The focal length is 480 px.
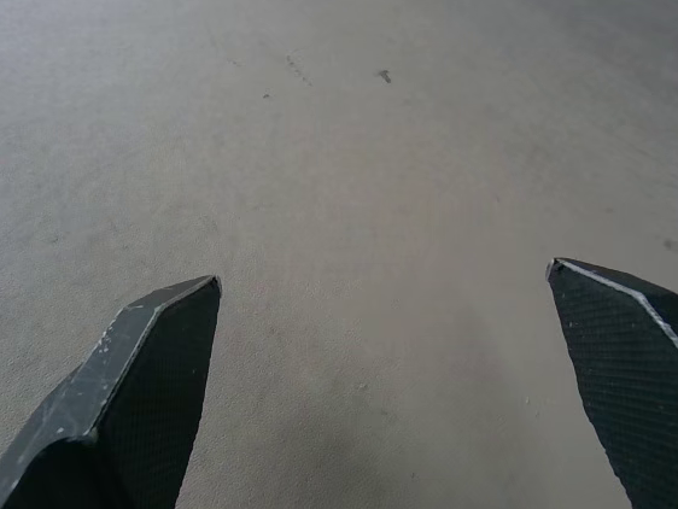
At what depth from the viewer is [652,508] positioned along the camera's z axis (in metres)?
0.067

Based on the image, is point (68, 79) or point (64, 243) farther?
point (68, 79)

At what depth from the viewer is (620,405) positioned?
0.252ft

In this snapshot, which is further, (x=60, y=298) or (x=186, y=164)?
(x=186, y=164)

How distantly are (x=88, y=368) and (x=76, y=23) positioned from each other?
16.8 centimetres

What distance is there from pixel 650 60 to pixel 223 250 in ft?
0.836

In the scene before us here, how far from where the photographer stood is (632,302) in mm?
72

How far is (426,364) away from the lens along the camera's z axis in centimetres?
12.3

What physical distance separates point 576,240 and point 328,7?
151 mm

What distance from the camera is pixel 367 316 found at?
0.423ft

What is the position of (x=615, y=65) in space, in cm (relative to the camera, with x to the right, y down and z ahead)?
(14.2, -9.7, 24.2)

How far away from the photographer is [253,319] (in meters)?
0.122

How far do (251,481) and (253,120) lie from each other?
0.117 meters

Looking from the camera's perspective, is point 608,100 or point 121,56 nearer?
point 121,56

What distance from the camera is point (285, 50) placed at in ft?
0.639

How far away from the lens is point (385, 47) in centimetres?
21.0

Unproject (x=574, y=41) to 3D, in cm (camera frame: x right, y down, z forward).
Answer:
(12.4, -11.2, 24.9)

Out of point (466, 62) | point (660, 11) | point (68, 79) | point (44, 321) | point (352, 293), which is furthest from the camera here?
point (660, 11)

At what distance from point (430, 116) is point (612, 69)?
0.122m

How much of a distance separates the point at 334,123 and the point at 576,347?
115mm

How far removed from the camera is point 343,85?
0.188 metres

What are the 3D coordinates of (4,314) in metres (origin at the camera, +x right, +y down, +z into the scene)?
(-0.079, 0.014, 0.111)

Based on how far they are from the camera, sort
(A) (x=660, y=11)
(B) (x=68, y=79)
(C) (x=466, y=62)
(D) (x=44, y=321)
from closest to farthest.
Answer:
(D) (x=44, y=321) < (B) (x=68, y=79) < (C) (x=466, y=62) < (A) (x=660, y=11)
